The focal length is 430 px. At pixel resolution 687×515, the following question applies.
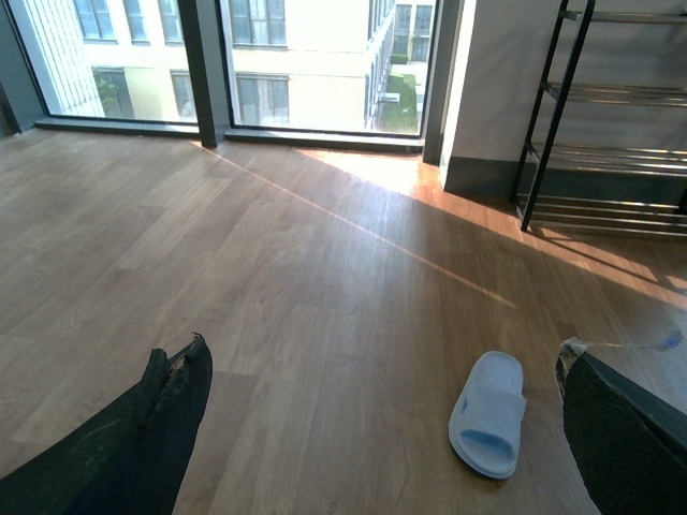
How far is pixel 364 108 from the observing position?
165.8 centimetres

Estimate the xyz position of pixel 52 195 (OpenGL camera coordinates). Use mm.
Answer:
(-892, 208, -1300)

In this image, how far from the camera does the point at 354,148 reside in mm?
1634

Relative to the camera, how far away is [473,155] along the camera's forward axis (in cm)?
130.3

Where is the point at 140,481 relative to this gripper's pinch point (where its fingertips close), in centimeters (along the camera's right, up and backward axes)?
(-4.3, -1.5, 3.0)

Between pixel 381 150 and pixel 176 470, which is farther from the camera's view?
pixel 381 150

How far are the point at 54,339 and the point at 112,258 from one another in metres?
0.275

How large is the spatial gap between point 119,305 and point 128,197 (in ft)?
1.793

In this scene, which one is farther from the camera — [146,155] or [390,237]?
[146,155]

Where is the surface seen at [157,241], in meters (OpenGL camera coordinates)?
(-0.464, 0.054, -1.066)

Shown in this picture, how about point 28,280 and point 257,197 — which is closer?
point 28,280

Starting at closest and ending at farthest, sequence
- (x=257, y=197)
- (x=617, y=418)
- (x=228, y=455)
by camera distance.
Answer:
(x=617, y=418) < (x=228, y=455) < (x=257, y=197)

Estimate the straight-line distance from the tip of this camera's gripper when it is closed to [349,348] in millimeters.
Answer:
671

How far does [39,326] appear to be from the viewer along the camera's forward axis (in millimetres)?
806

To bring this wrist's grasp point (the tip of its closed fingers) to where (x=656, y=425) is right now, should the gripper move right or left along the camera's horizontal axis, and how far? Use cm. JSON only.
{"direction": "right", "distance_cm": 4.4}

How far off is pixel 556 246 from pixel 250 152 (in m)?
1.094

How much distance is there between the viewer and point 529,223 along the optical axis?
3.770ft

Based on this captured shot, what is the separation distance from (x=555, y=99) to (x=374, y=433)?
0.979 meters

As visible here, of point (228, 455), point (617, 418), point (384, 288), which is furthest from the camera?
point (384, 288)

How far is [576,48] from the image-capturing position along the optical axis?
3.138ft

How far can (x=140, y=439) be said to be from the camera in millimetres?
70

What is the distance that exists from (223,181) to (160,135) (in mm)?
601

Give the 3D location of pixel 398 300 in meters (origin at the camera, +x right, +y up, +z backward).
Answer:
(0.112, -0.075, -0.869)

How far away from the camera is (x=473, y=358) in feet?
2.428

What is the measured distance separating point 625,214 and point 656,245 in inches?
6.71

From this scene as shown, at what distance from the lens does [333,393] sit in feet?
2.238

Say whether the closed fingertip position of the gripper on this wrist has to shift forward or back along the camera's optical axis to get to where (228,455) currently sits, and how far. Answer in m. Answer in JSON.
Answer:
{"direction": "forward", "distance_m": 0.495}
